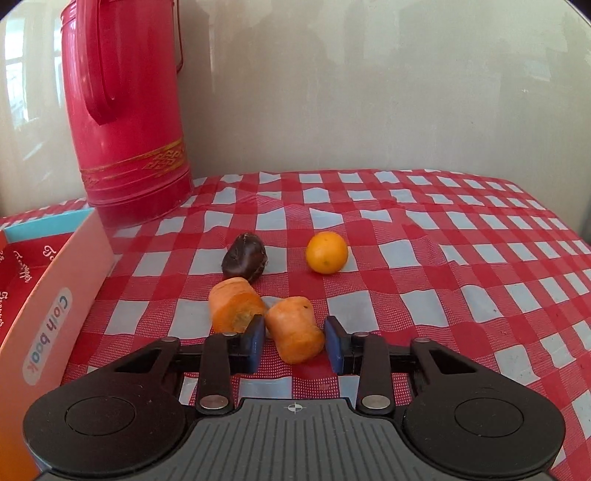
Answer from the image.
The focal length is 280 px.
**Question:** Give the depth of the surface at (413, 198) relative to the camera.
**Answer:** about 323 millimeters

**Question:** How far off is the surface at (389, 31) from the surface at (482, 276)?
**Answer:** about 364 millimeters

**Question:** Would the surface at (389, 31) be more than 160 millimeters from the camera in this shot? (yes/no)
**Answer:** yes

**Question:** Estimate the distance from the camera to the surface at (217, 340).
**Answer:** about 93 millimeters

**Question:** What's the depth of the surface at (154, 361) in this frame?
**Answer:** about 81 millimeters

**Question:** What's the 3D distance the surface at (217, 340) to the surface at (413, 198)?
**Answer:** about 308 millimeters

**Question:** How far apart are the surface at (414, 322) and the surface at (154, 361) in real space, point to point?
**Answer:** about 155 millimeters

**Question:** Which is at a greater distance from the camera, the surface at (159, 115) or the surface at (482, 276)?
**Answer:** the surface at (159, 115)

